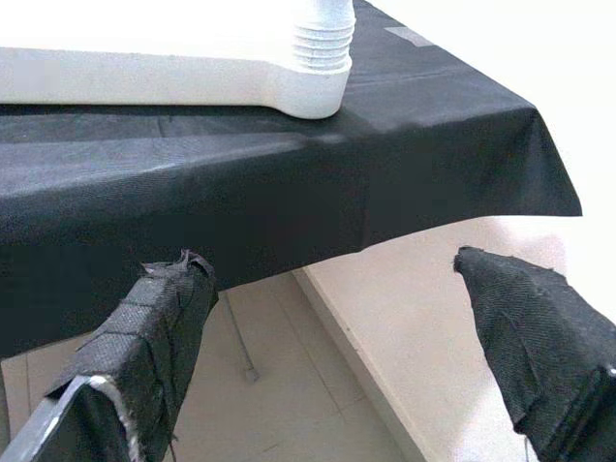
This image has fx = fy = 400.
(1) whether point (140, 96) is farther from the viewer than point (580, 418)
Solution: yes
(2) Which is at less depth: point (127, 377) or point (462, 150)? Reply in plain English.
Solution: Of point (462, 150) and point (127, 377), the one nearer the lens is point (127, 377).
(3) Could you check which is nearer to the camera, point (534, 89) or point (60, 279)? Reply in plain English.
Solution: Of point (60, 279) and point (534, 89), the one nearer the lens is point (60, 279).
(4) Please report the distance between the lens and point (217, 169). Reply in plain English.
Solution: Point (217, 169) sits 25.9 cm from the camera.
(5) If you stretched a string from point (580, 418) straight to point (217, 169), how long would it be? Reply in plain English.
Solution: The distance of point (580, 418) from point (217, 169) is about 23.3 cm.
